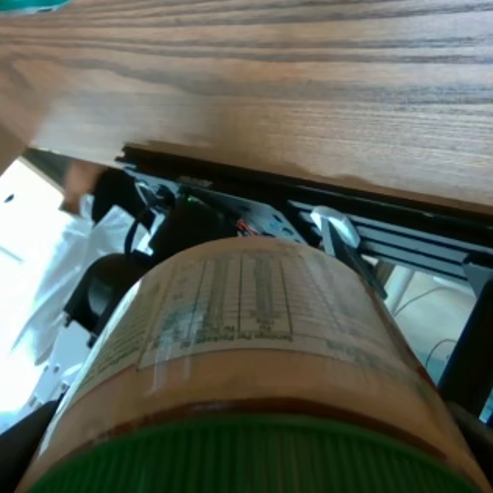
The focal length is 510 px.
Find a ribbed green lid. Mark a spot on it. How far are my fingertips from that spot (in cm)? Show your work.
Where the fingertips would meet: at (252, 426), depth ≈ 9.5 cm
Ribbed green lid: at (250, 467), depth ≈ 5.6 cm
Ahead = object depth - fingertip depth = 5.6 - 9.5 = -3.9 cm
Right of the fingertips ≈ 0.0 cm
Down from the fingertips ≈ -1.0 cm
Distance = sqrt(ahead^2 + right^2 + down^2) = sqrt((-3.9)^2 + 0.0^2 + (-1.0)^2) = 4.0 cm
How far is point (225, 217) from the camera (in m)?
0.413
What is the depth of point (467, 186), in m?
0.257
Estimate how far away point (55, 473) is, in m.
0.061
